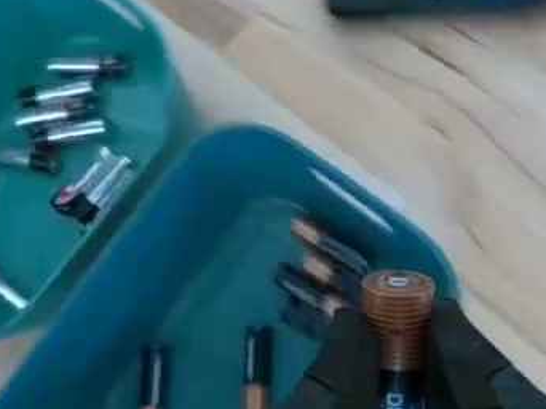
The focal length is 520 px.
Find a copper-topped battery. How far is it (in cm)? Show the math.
Location: (396, 289)
Opposite edges: (369, 320), (427, 320)
Size in pixels = 427 - 369 = 58 px
Actual size: about 1.0 cm
Distance = focal length * actual size / size in pixels = 520 * 1.0 / 58 = 9.0 cm
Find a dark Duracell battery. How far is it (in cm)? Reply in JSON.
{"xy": [257, 333], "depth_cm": 28.6}
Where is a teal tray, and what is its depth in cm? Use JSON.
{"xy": [16, 10], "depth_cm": 30.1}
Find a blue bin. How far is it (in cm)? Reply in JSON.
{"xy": [179, 288], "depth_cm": 29.5}
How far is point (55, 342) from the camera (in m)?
0.234
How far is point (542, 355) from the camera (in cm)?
27.5
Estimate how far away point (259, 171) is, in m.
0.266
